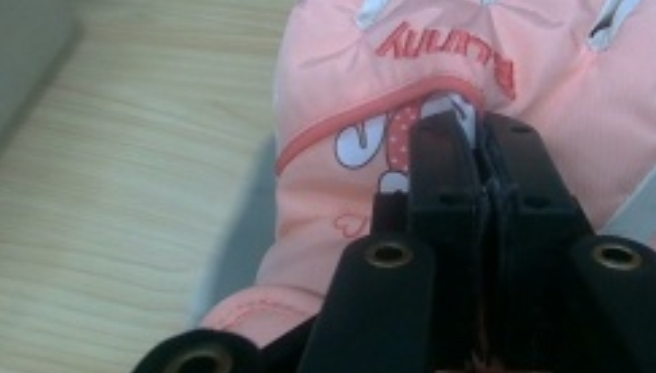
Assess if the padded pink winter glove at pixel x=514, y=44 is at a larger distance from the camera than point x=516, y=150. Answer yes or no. Yes.
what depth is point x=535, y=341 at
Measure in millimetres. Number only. 80
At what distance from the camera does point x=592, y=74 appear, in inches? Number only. 4.6
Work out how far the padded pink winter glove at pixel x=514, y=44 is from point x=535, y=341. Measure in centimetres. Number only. 7.4
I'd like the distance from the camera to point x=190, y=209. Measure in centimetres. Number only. 30.6
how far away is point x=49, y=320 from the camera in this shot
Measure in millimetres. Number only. 288
